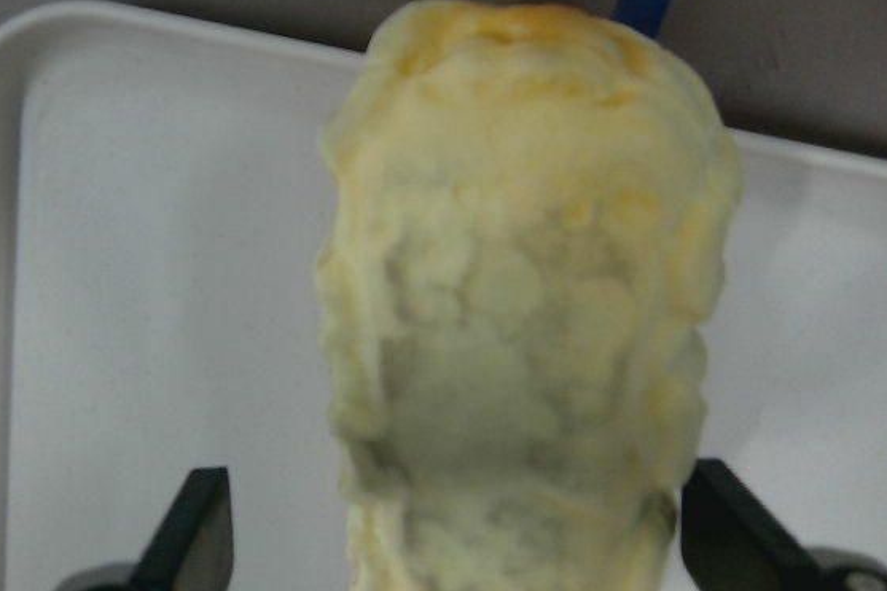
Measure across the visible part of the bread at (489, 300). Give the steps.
Real span ~ 6.3 cm
Opposite edges: (319, 294), (713, 308)
Apparent span = sqrt((713 - 319)**2 + (308 - 294)**2) = 394 px
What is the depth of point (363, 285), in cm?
12.2
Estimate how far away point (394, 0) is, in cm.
15.2
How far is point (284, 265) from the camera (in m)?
0.168
